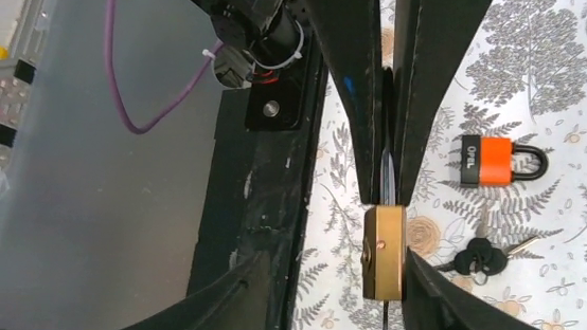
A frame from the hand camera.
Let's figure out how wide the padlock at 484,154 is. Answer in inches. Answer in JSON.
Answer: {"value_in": 1.6}
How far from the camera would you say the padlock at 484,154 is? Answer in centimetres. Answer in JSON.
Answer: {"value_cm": 35.7}
